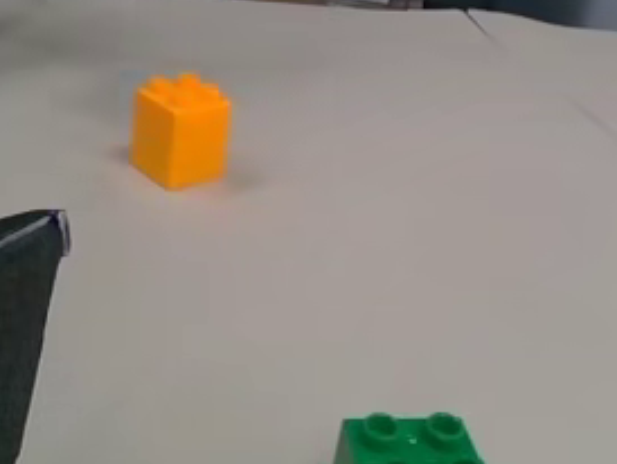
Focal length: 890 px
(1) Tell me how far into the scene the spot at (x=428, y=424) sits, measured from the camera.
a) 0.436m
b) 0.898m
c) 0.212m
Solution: c
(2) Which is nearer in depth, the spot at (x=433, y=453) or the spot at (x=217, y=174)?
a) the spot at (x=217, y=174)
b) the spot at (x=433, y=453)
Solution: b
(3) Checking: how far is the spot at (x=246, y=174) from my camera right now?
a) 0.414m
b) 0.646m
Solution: a
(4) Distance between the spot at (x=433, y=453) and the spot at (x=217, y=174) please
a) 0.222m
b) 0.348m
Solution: a
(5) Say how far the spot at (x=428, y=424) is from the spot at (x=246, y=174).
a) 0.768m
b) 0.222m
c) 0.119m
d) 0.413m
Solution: b
